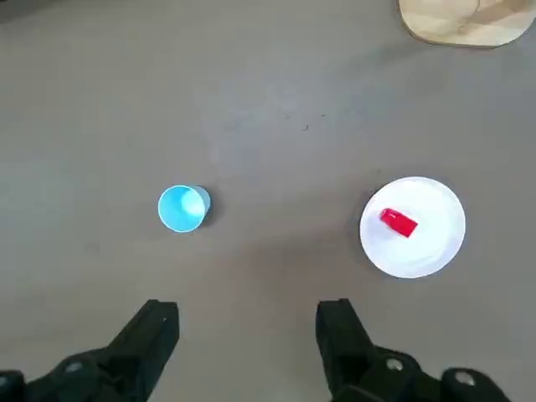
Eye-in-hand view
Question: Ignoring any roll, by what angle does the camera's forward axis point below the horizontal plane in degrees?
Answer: 80

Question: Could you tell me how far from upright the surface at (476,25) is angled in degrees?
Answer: 84

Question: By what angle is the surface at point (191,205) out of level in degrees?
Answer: 2

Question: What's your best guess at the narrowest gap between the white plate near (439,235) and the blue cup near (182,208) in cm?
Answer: 27

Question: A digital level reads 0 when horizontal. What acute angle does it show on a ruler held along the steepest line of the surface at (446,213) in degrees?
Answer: 4

